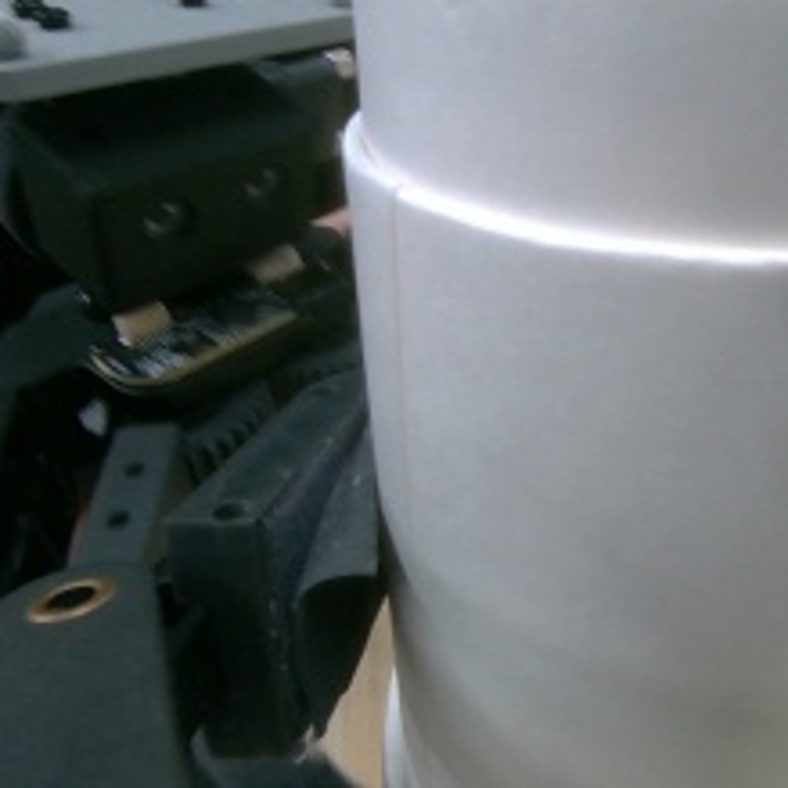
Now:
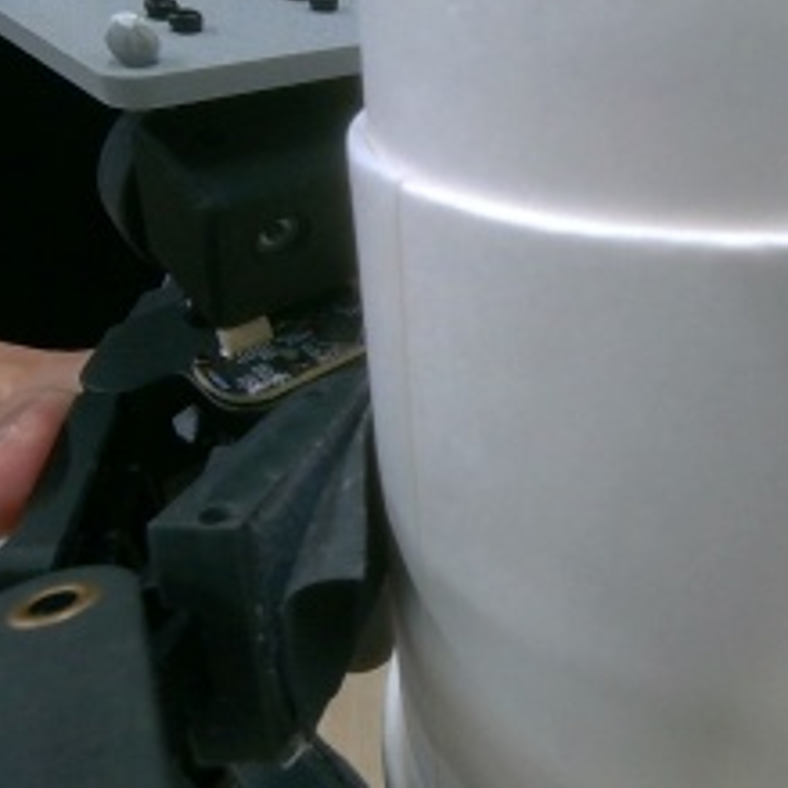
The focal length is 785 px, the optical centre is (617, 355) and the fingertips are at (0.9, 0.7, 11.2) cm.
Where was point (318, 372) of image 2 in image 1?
[218, 353]
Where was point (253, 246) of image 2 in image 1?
[141, 232]
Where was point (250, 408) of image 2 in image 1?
[154, 391]
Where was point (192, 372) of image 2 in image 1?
[92, 361]
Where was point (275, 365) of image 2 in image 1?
[175, 348]
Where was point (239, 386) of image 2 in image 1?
[140, 371]
